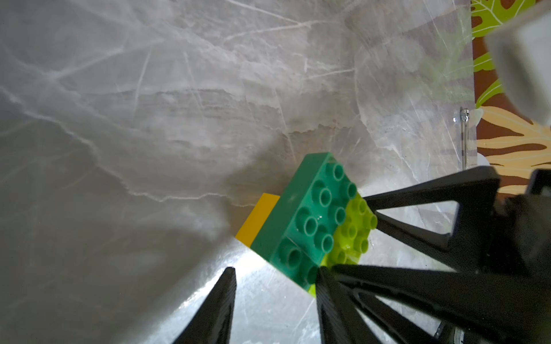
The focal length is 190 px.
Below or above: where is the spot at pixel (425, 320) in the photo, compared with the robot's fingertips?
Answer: below
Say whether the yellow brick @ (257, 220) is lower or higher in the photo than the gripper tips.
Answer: higher
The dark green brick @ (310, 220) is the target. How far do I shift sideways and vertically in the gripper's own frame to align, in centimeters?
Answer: right 1.8, up 2.2
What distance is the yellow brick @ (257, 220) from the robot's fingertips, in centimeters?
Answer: 3.1
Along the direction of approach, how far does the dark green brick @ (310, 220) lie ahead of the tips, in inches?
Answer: 0.6
